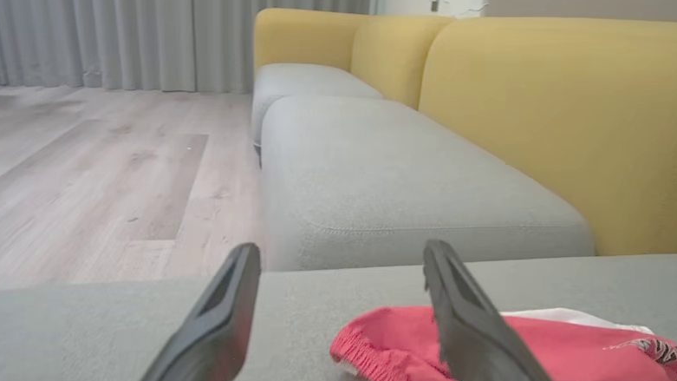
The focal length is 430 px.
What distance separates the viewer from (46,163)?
5.782 feet

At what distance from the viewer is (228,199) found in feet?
5.149

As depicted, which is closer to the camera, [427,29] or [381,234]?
[381,234]

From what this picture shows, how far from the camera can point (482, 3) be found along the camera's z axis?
6.140ft

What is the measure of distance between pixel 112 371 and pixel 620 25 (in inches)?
41.36

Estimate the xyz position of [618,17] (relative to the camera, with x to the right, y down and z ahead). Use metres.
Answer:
(0.768, -0.474, 1.169)

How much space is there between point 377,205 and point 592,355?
1.506 ft

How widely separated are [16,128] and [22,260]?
1556 mm

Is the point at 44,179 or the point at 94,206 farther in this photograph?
the point at 44,179

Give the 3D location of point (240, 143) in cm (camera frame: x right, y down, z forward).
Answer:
(-52.0, -24.7, 226.9)

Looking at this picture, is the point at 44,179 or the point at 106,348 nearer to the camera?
the point at 106,348

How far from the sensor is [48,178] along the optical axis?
1.622 m

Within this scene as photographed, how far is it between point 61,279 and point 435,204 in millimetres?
922

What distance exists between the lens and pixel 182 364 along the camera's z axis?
6.8cm

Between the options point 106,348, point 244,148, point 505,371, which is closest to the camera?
point 505,371

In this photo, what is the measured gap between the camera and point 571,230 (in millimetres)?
754

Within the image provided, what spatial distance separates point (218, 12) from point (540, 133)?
3.137m

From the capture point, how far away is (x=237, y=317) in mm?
82

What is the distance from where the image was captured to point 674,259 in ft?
1.900

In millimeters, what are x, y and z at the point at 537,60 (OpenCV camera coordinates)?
(474, -311, 1026)

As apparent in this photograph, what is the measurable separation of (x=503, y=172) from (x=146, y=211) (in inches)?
44.14

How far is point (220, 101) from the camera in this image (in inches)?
127.74

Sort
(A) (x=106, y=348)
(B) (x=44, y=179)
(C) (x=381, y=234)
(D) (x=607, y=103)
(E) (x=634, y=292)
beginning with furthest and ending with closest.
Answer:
(B) (x=44, y=179) → (D) (x=607, y=103) → (C) (x=381, y=234) → (E) (x=634, y=292) → (A) (x=106, y=348)
